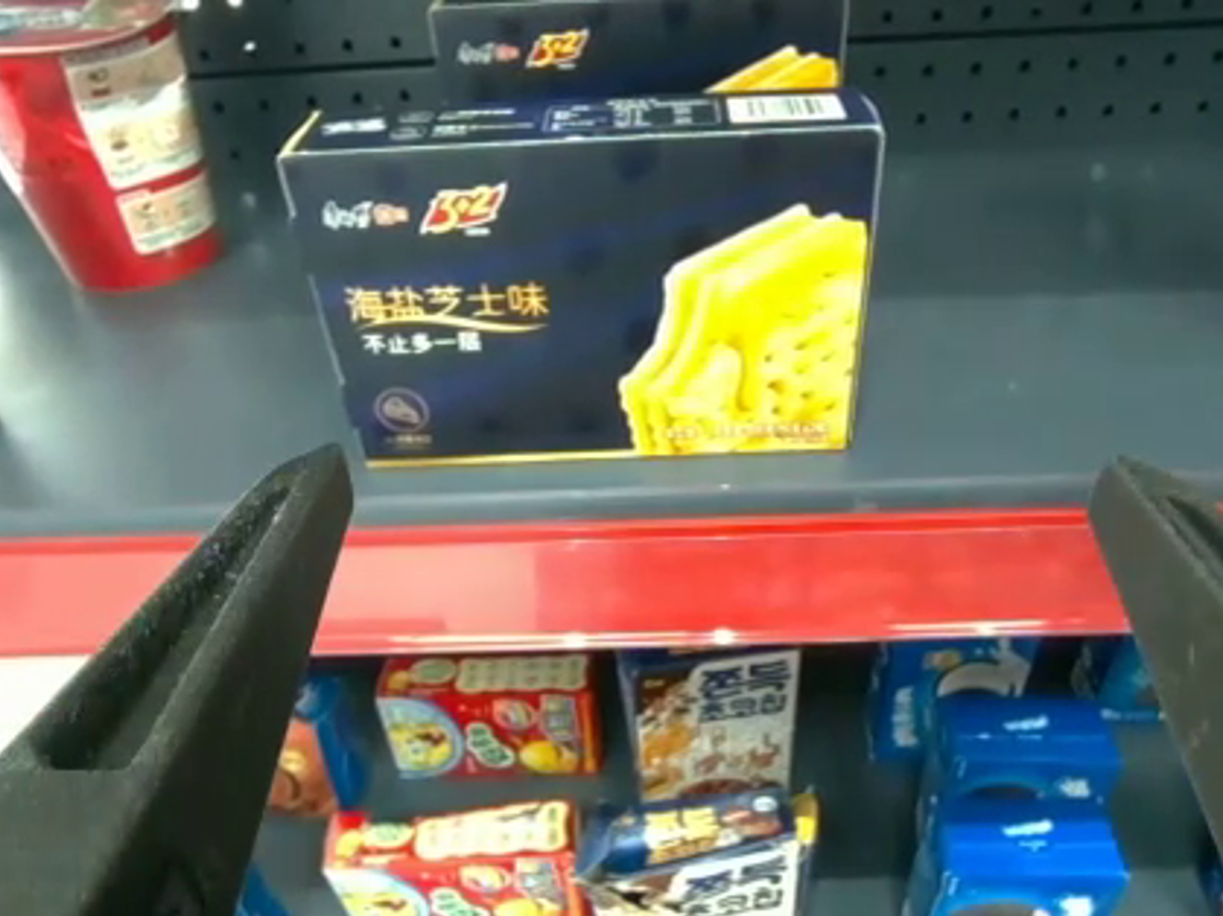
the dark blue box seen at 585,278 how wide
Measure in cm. About 10.4 cm across.
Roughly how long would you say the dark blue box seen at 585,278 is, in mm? It's 157 mm long.
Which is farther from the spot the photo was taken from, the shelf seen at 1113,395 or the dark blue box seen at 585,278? Farther: the shelf
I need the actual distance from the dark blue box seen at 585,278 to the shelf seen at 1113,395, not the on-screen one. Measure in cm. roughly 18.9 cm
